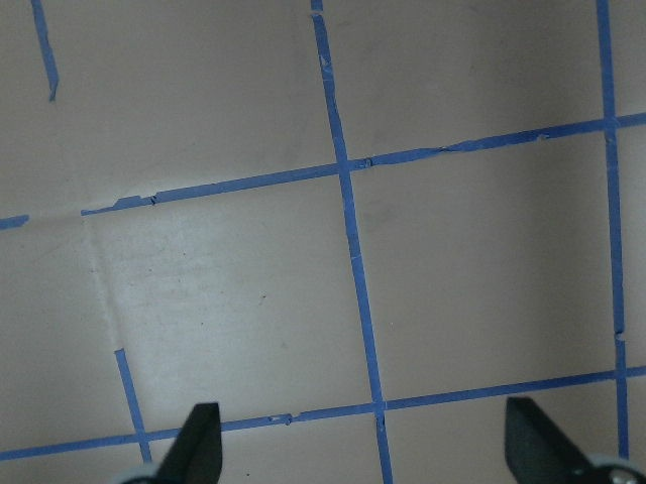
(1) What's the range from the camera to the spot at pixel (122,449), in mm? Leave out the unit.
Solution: 491
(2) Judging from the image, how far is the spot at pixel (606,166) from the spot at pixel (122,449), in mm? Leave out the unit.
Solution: 549
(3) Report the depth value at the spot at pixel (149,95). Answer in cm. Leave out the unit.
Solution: 42.2
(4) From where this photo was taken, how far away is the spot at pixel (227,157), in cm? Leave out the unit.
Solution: 43.0
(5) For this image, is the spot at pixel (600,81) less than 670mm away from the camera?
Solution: Yes
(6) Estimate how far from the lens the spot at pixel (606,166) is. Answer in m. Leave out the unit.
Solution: 0.420
